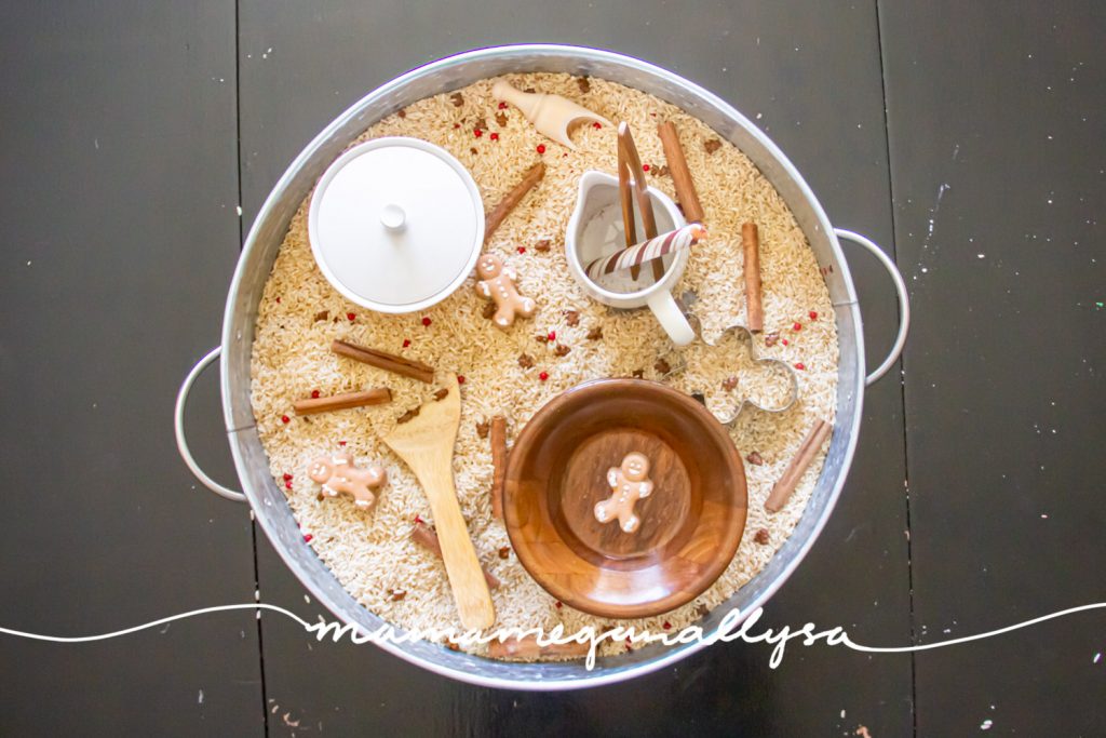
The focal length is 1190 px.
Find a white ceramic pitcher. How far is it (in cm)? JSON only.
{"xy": [608, 239], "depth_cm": 87.7}
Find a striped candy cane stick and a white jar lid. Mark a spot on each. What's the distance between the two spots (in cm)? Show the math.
Striped candy cane stick: pixel (647, 250), depth ≈ 77.0 cm
White jar lid: pixel (396, 224), depth ≈ 79.3 cm
Difference across the image ≈ 16.7 cm
Depth difference = 79.3 − 77.0 = 2.3 cm
Straight-line distance = √(difference across the image² + depth difference²) = √(16.7² + 2.3²) = 16.9 cm
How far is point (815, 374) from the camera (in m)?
0.868
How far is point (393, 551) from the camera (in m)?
0.874
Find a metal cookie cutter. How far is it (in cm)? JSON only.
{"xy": [755, 359], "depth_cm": 86.5}
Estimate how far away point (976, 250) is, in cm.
97.1
